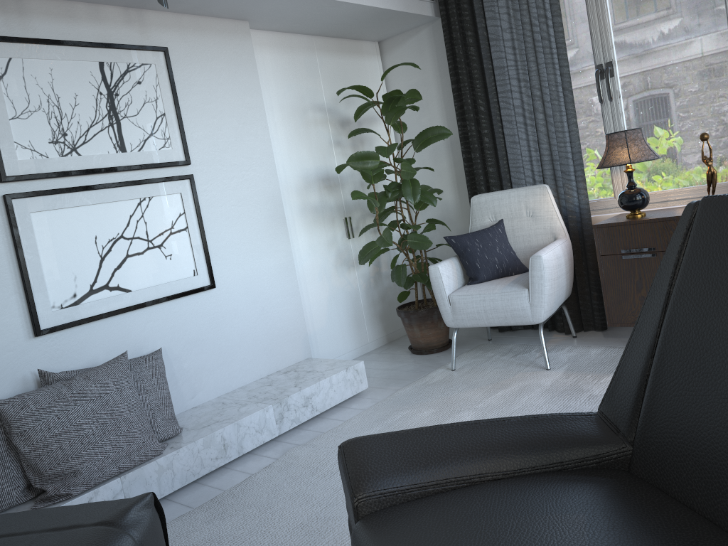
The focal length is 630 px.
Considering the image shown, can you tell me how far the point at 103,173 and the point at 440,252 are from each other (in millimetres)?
2204

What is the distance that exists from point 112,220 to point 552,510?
6.77ft

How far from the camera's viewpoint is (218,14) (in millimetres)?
2973

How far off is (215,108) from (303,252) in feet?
2.99

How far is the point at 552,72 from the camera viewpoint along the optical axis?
10.7ft

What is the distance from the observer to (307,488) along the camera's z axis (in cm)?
210

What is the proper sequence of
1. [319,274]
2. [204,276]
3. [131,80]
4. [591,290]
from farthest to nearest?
[319,274], [591,290], [204,276], [131,80]

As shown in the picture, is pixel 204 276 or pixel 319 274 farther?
pixel 319 274

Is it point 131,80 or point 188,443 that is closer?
point 188,443

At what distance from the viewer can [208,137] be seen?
2.92m

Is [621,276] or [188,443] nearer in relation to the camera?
[188,443]

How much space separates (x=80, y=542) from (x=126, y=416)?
1.02 metres

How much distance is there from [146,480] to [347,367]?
1.06 m

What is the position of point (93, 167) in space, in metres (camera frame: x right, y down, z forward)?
(-1.07, -0.32, 2.49)

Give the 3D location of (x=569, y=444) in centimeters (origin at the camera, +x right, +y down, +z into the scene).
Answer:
(39, 37, 119)

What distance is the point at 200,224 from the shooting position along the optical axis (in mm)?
2826

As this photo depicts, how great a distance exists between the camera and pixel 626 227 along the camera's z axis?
2.79 metres

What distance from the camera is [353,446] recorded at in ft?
4.10

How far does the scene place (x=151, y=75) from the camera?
2.71 m

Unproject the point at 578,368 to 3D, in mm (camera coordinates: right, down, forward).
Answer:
(953, 537, 2800)

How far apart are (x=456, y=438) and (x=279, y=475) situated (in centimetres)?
118

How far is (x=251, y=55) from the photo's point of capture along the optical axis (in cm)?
315

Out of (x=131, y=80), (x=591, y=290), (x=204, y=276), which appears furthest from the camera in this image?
(x=591, y=290)
